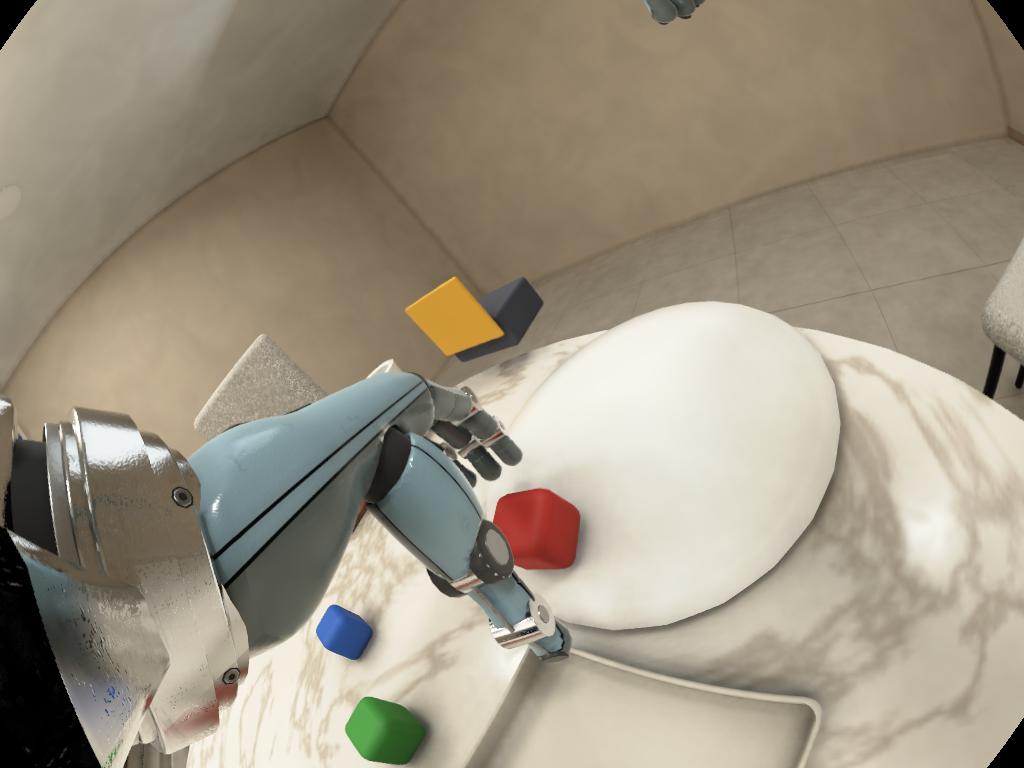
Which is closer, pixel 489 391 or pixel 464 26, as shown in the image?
pixel 489 391

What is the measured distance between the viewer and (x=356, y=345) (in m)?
2.739

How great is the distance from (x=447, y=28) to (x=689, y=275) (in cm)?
242.1

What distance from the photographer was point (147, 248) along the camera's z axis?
5.166 feet

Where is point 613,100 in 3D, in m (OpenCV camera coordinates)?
(0.656, -1.833, 1.826)

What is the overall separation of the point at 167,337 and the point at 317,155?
6.749 feet

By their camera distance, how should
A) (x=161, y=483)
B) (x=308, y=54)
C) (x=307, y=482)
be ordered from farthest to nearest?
(x=308, y=54) > (x=307, y=482) > (x=161, y=483)

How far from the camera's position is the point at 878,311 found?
818 mm

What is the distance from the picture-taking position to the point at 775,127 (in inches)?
57.00

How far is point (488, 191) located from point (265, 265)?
1.892 metres

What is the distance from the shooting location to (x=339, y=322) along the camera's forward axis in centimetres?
265.8

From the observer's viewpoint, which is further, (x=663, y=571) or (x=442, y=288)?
(x=442, y=288)

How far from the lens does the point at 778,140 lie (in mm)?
1498

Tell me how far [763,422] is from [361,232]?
335.0 cm

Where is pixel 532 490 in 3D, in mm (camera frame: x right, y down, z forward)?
(11, 58, 194)

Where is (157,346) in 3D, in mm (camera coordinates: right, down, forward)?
(-2379, -252, 1647)

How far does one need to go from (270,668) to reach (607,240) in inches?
118.83

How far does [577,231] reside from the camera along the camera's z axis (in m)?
2.748

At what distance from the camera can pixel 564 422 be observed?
11.30 inches

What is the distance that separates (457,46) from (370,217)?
5.528 feet

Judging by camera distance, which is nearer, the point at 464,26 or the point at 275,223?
the point at 464,26

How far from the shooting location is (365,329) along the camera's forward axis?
280.9 cm

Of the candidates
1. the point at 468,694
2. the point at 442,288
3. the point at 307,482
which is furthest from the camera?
the point at 442,288
